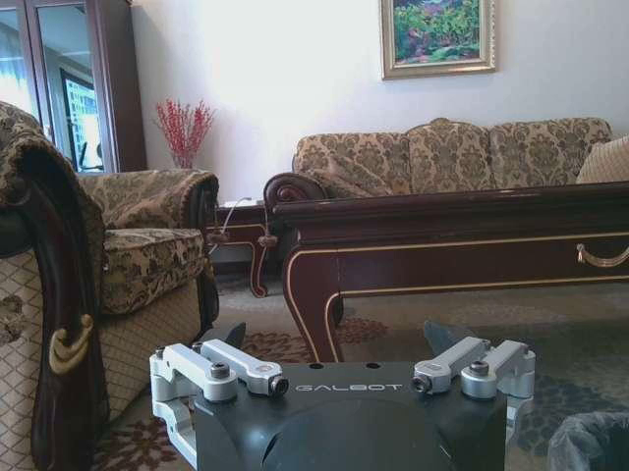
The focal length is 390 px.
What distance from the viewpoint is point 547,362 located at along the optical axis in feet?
3.70

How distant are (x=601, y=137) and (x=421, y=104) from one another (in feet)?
3.84

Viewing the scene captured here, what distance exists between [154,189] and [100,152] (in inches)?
58.36

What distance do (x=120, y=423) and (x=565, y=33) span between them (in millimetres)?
3440

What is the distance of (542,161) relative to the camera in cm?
246.4

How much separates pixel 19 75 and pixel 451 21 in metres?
2.97

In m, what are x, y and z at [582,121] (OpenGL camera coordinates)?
(1.725, 0.781, -2.493)

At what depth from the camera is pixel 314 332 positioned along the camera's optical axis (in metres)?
0.85

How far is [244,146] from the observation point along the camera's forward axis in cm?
288.9

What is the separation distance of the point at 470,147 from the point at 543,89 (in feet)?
2.67

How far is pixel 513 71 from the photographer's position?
275.8 cm

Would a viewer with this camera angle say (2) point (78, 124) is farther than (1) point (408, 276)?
Yes

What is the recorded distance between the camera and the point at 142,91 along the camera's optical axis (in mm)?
2873

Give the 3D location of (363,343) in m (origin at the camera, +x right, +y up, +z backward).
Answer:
(0.166, -0.364, -1.373)

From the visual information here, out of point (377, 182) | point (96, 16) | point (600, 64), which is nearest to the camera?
point (377, 182)

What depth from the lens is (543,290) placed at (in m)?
1.92

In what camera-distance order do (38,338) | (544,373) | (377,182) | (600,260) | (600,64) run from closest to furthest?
(38,338) < (600,260) < (544,373) < (377,182) < (600,64)

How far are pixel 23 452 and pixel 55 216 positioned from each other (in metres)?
0.41

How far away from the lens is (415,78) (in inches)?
110.05

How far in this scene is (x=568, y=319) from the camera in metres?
1.47

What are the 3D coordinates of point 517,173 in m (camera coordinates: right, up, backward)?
(1.291, 0.438, -2.477)

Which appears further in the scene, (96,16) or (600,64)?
(600,64)
